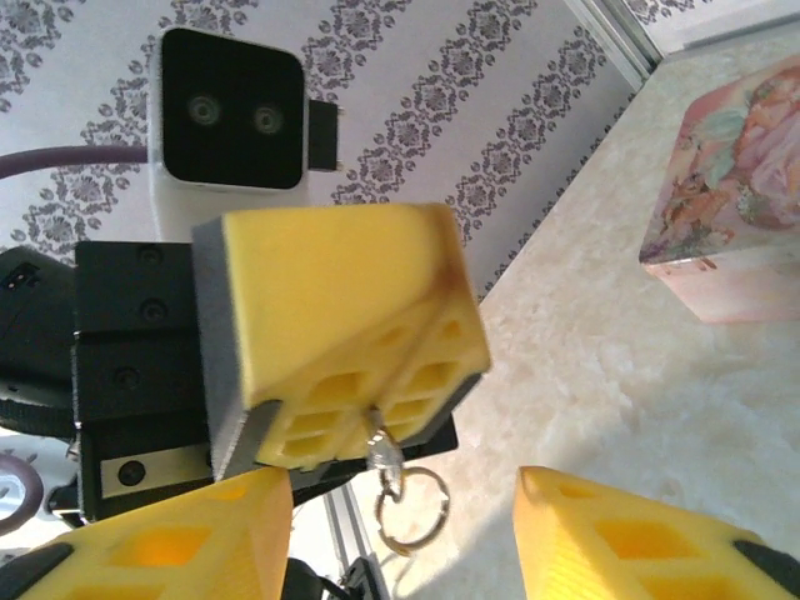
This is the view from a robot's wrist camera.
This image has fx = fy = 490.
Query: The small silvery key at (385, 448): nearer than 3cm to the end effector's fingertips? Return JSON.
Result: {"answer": true}
